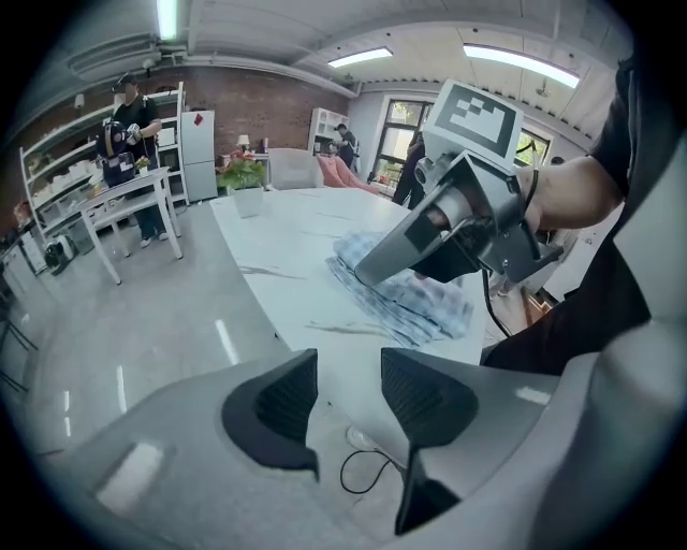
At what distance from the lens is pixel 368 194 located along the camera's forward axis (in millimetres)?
741

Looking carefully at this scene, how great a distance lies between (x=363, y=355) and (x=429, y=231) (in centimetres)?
13.0

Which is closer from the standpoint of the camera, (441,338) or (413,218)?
(413,218)

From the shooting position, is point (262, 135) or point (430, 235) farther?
point (262, 135)

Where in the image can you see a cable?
(365,474)

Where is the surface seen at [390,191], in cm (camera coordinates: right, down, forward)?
(98.5, -174.0, 338.1)

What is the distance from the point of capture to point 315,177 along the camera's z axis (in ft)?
4.96

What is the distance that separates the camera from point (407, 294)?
20.6 cm

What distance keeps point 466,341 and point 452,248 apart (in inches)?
5.75

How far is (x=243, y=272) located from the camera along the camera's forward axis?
0.681 ft

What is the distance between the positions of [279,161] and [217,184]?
2.32 m

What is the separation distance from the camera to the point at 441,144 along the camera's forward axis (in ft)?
0.30

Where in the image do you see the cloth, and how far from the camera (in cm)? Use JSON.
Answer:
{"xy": [413, 306], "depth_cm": 20.2}

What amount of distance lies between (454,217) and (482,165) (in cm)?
4.1

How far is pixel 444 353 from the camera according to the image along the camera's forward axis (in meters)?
0.17

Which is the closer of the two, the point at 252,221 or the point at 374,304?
the point at 374,304

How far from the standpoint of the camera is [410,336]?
178mm

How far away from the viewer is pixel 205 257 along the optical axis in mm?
1223

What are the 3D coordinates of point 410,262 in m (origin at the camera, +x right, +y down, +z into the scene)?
(0.049, -0.005, 0.118)
